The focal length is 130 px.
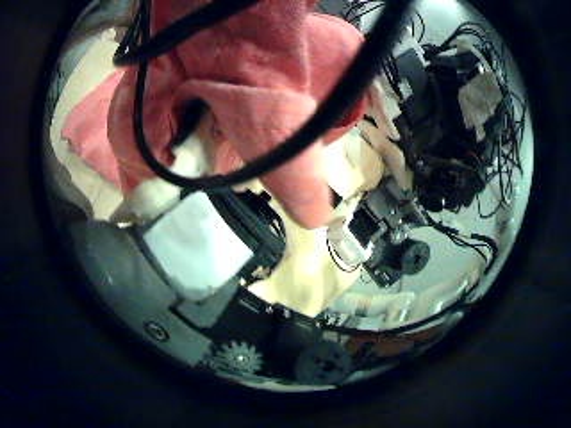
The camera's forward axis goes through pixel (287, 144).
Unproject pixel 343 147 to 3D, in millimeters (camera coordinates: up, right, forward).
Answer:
(-14, 288, 668)

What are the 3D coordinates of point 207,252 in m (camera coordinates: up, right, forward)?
(-0.176, -0.130, 0.159)

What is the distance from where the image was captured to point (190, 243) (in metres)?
0.147

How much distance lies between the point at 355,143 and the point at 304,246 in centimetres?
52.5

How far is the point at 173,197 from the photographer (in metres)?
0.161

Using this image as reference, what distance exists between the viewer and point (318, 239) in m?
0.328

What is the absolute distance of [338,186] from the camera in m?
0.497

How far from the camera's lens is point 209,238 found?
172 millimetres

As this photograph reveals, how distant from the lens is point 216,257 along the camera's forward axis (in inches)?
6.44

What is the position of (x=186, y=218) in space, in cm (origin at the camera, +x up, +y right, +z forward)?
(-11.6, -15.8, 16.2)

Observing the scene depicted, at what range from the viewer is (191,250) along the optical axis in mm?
144

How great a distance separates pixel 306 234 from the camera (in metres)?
0.308

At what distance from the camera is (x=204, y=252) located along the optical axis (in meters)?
0.155
